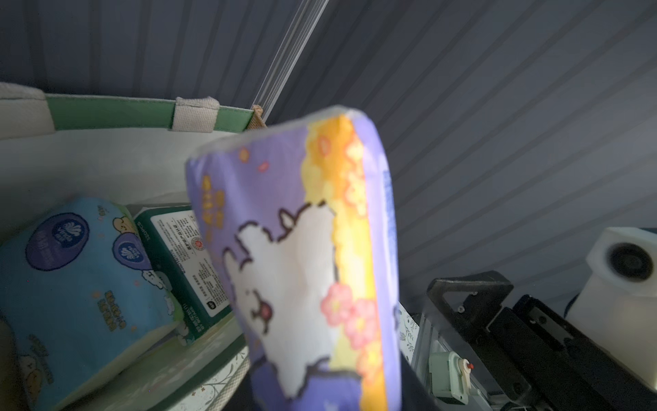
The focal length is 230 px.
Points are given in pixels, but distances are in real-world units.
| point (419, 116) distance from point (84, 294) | 55.6 cm |
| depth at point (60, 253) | 18.8 cm |
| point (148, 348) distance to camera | 20.7 cm |
